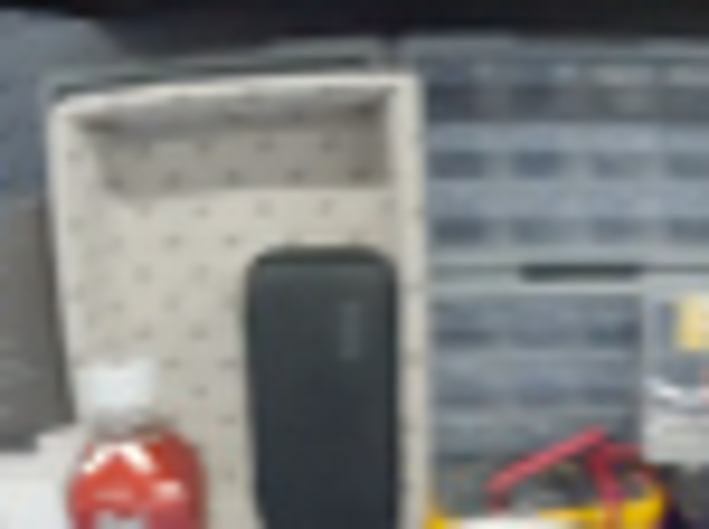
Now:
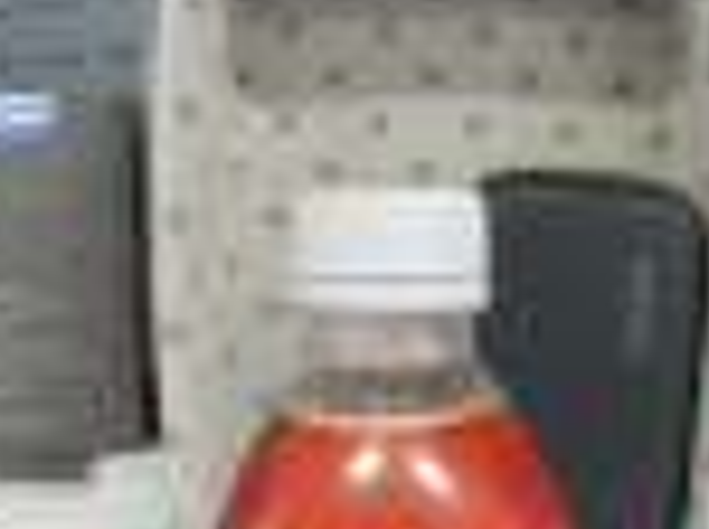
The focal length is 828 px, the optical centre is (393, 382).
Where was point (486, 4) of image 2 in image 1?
[267, 126]
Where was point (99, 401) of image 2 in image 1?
[42, 397]
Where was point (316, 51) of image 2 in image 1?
[160, 164]
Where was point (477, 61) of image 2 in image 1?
[263, 164]
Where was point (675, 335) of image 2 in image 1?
[375, 349]
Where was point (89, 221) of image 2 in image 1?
[25, 284]
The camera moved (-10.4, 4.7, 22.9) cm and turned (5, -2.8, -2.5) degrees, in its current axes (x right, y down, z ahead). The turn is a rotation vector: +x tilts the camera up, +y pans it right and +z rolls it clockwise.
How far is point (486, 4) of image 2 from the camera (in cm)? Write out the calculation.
In image 1: (267, 126)
Lens distortion: too large to triangulate
Depth by eye ~ 37.5 cm
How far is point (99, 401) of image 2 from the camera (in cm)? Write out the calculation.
In image 1: (42, 397)
Lens distortion: too large to triangulate
Depth by eye ~ 42.2 cm
